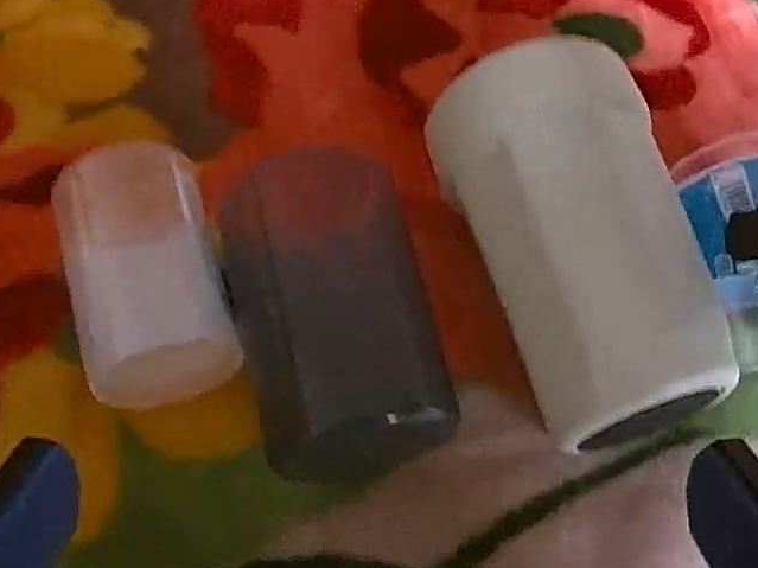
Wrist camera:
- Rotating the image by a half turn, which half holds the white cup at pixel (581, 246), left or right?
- Left
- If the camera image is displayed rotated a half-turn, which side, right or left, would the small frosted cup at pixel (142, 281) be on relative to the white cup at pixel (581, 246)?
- Right
